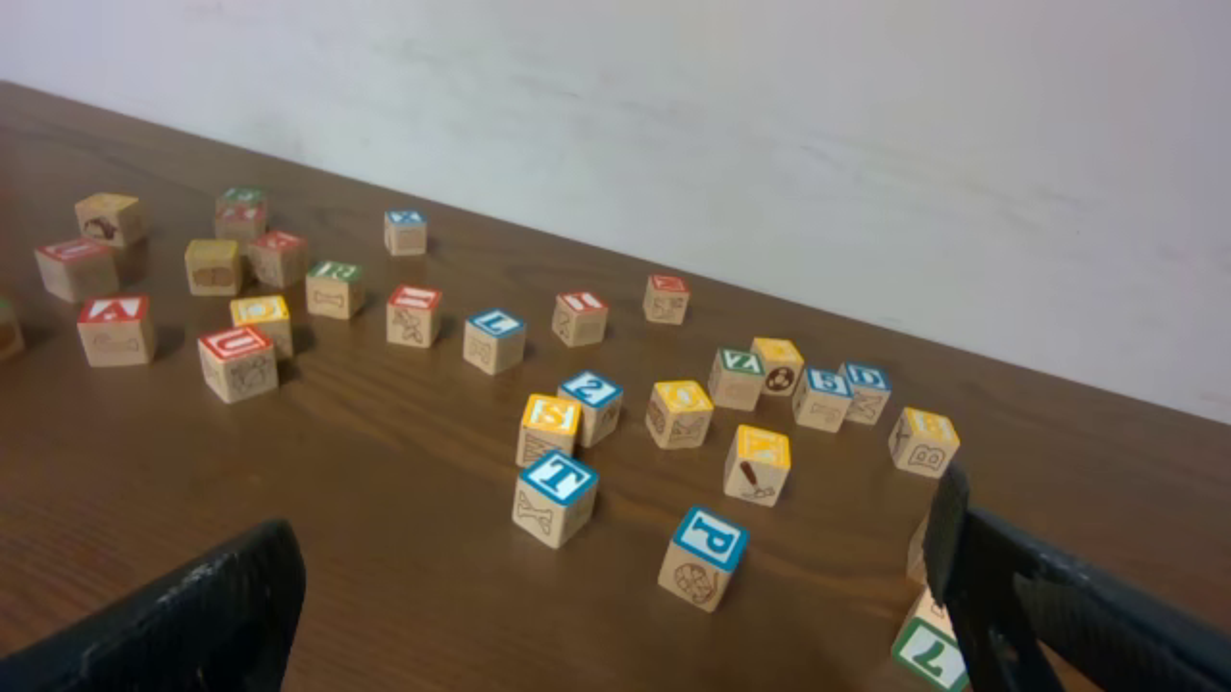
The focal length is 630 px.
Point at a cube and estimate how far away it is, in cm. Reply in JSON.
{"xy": [237, 348], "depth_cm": 34.6}
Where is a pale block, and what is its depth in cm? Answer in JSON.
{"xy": [558, 481], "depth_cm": 30.2}
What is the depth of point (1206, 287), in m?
0.516
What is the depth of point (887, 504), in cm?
38.1
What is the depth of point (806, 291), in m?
0.608
